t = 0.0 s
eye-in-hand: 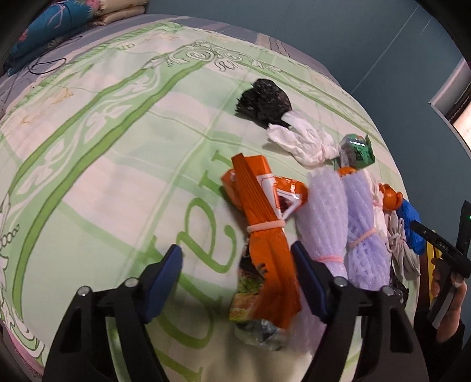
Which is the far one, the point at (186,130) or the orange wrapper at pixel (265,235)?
The point at (186,130).
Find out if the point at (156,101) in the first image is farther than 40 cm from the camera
Nope.
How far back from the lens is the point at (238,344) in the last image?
9.9 cm.
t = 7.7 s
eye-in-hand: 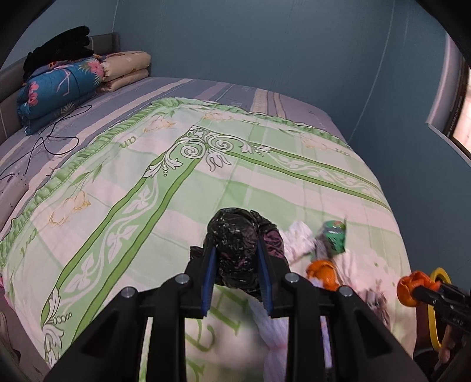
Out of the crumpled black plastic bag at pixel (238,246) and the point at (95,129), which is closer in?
The crumpled black plastic bag at pixel (238,246).
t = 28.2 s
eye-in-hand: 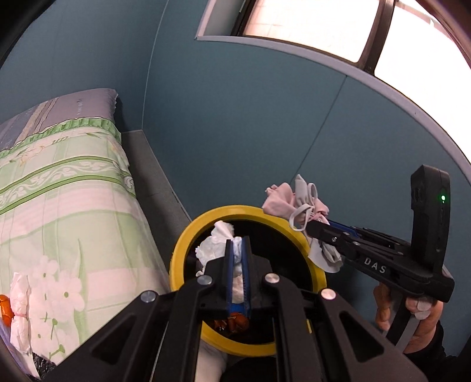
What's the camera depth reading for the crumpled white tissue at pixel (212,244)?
13.7 cm.
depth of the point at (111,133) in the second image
43.8 cm.
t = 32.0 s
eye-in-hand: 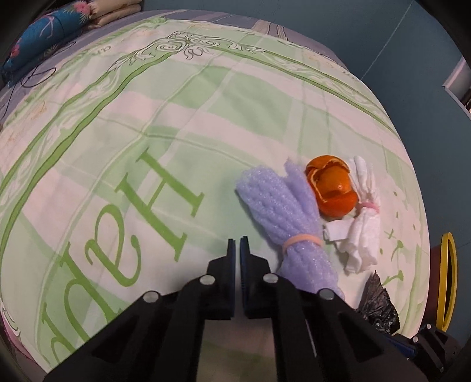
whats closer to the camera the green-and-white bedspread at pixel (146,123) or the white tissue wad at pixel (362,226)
The white tissue wad.
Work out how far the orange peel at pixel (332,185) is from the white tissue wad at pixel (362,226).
4.7 cm.
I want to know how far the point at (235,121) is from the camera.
19.0 cm.
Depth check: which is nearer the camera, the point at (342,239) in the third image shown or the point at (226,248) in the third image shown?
The point at (226,248) in the third image shown.
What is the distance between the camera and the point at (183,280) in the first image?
11.3 cm.
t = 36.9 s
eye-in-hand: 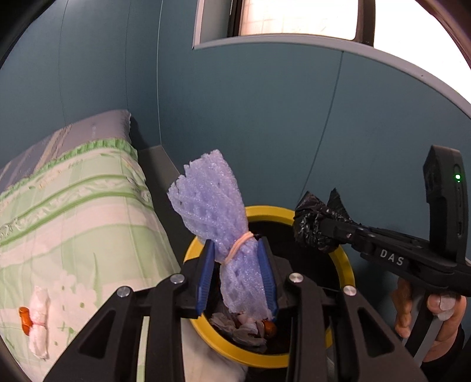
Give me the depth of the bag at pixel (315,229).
18.8 cm.
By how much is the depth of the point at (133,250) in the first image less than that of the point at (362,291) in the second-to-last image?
2.2 cm.
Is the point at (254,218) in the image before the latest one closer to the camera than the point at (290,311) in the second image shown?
Nope.
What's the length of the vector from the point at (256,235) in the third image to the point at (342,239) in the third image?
24.2 cm.
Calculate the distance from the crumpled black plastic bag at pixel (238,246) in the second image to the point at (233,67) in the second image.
163.0 cm.
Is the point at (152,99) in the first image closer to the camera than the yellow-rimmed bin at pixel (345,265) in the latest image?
Yep.
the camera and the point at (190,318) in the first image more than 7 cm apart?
Yep.
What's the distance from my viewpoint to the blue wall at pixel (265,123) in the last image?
43.3 cm.
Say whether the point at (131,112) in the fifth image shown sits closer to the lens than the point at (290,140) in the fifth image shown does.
Nope.
